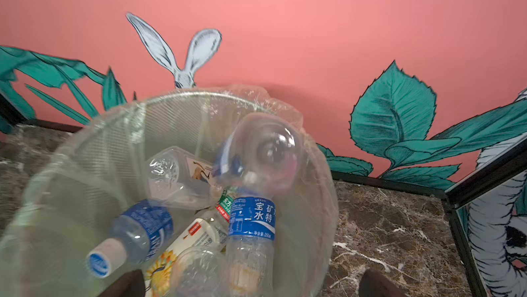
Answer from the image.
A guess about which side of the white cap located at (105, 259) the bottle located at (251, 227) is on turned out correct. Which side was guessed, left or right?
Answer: right
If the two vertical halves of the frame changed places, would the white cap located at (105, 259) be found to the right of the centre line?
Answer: yes
